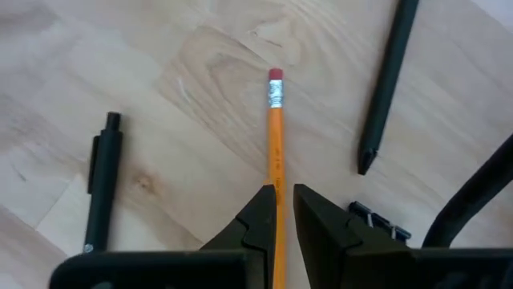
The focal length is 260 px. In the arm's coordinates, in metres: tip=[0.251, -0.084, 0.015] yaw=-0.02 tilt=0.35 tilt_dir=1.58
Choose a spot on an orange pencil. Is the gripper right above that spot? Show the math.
Orange pencil: at (276, 164)
Spot straight below the gripper: (279, 184)
Error right in the image: about -0.001 m
Error up in the image: about 0.010 m
Image right, in the arm's axes = (cos(yaw), sin(yaw)) = (cos(-0.02), sin(-0.02)) = (1.000, -0.020)
Image up, in the arm's axes = (-sin(yaw), cos(yaw)) = (0.020, 1.000)
Move = error right * image right + error up * image up = -0.001 * (1.000, -0.020) + 0.010 * (0.020, 1.000) = (-0.001, 0.010) m
Goal = tip + move = (0.251, -0.084) + (-0.001, 0.010) = (0.250, -0.074) m
Distance to move = sqrt((-0.001)^2 + 0.010^2) = 0.010 m
Lined up (within 0.02 m)? 0.010 < 0.02, so yes
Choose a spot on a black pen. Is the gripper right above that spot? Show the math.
Black pen: at (389, 87)
Spot straight below the gripper: (279, 184)
Error right in the image: about 0.056 m
Error up in the image: about 0.048 m
Image right, in the arm's axes = (cos(yaw), sin(yaw)) = (cos(-0.02), sin(-0.02)) = (1.000, -0.020)
Image up, in the arm's axes = (-sin(yaw), cos(yaw)) = (0.020, 1.000)
Move = error right * image right + error up * image up = 0.056 * (1.000, -0.020) + 0.048 * (0.020, 1.000) = (0.057, 0.047) m
Goal = tip + move = (0.251, -0.084) + (0.057, 0.047) = (0.308, -0.037) m
Distance to move = sqrt(0.057^2 + 0.047^2) = 0.074 m
Lined up (within 0.02 m)? 0.074 >= 0.02, so no
